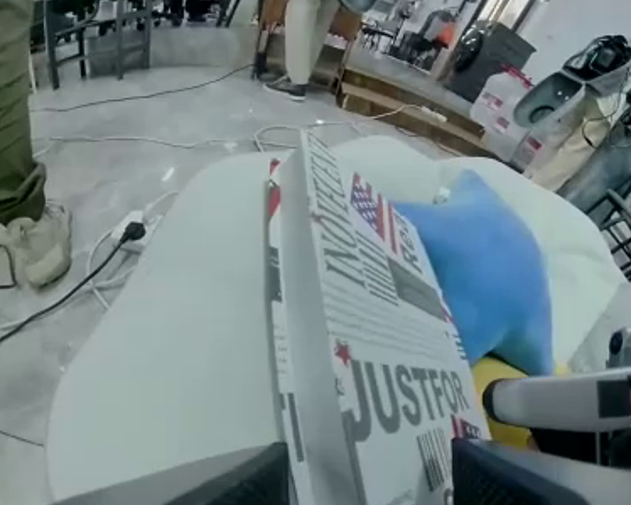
Query: When you look at this picture and think about how far things are from the camera, which would you say is nearer, the spot at (x=490, y=127) or the spot at (x=503, y=323)?
Result: The spot at (x=503, y=323).
Query: When you look at this picture and think about how far things are from the camera, which would you say is nearer, the spot at (x=434, y=117) or the spot at (x=463, y=254)?
Result: The spot at (x=463, y=254).
Query: When you look at this picture and think about how far things are from the camera, which would you say is nearer, the spot at (x=258, y=102) or the spot at (x=282, y=124)?
Result: The spot at (x=282, y=124).
Query: Work out how far the spot at (x=567, y=171) is from the camera's viewpoint. (in inches) Round it. Say it as you would aloud.
Result: Forty-two inches.
Query: Can you measure the spot at (x=490, y=127) to the spot at (x=258, y=102)? (in inches) Round it. Say it as you would aloud.
Result: Fifty-nine inches.
